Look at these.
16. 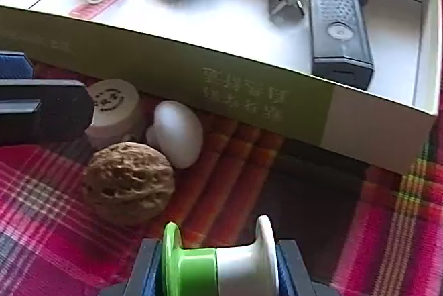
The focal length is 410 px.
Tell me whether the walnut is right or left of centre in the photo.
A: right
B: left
B
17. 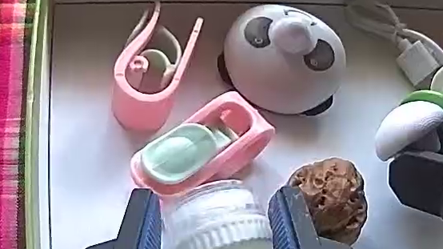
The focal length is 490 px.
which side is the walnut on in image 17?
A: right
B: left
A
